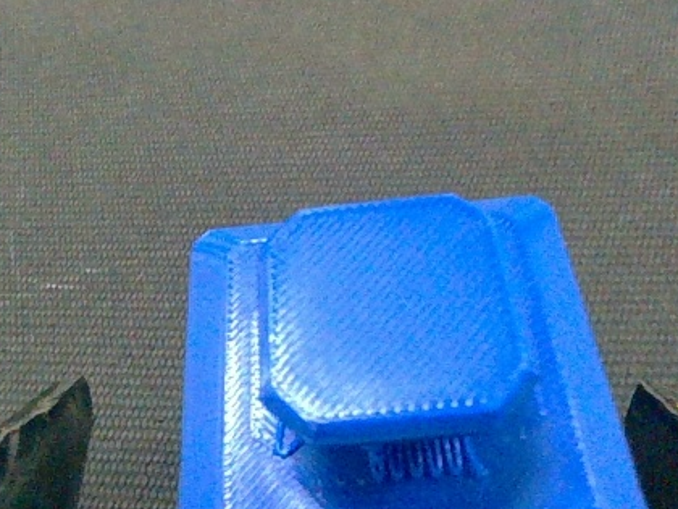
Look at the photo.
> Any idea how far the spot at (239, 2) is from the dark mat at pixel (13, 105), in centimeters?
8.5
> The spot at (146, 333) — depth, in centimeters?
15.6
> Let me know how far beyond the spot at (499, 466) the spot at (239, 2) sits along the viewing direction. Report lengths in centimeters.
16.3
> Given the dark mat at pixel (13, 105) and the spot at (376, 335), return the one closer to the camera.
spot at (376, 335)
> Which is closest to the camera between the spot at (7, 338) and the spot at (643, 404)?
spot at (643, 404)
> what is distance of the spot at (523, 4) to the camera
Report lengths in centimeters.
21.9
